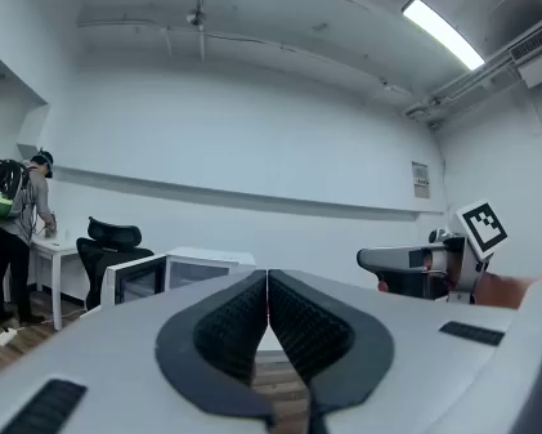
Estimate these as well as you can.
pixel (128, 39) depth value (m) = 1.37
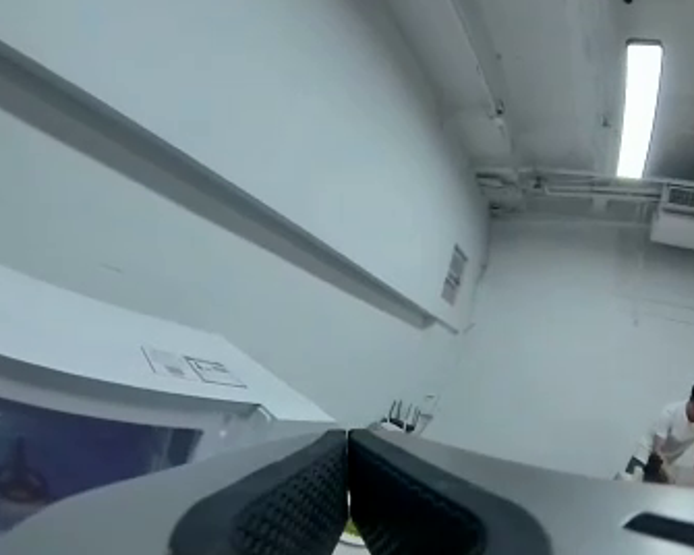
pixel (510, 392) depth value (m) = 3.02
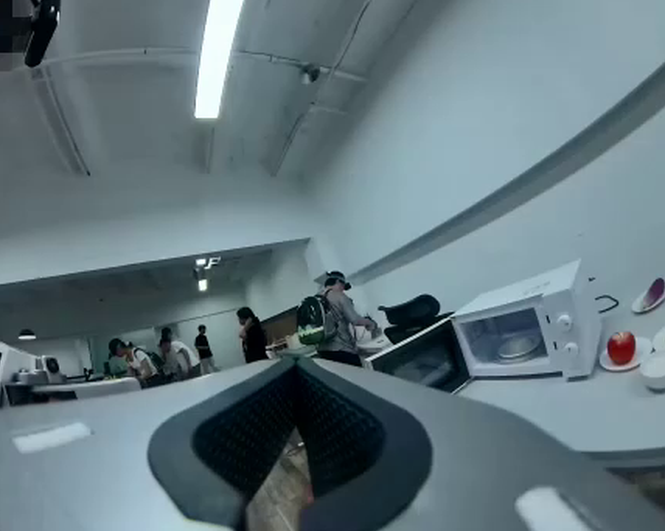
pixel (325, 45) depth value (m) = 1.55
